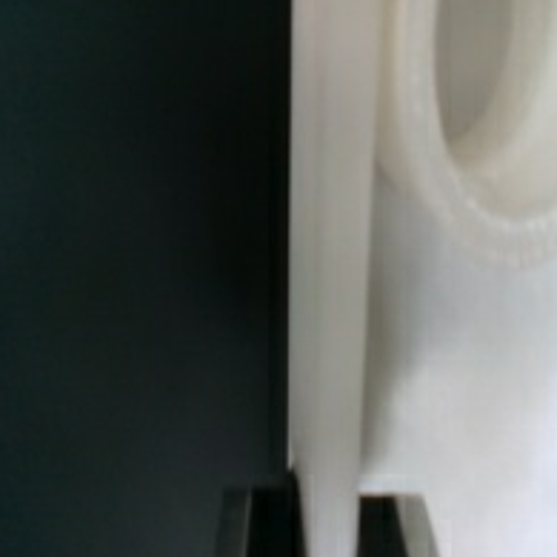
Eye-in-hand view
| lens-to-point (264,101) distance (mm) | 97 |
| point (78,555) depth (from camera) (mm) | 111 |
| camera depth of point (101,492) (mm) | 109 |
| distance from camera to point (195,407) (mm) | 107 |
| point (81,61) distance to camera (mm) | 93 |
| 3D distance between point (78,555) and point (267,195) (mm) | 67 |
